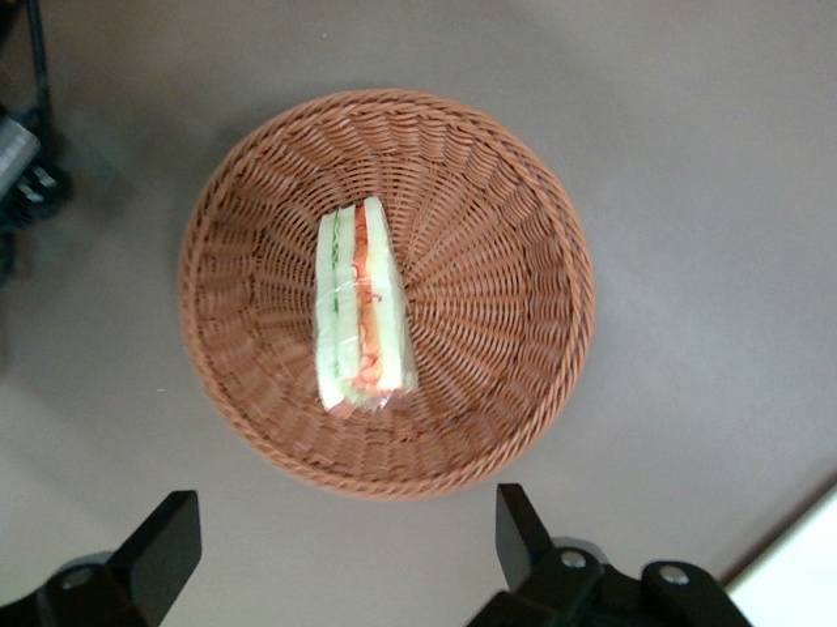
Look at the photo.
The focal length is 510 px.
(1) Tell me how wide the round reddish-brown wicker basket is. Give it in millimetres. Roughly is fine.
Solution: About 292 mm.
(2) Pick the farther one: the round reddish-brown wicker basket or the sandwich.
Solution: The round reddish-brown wicker basket.
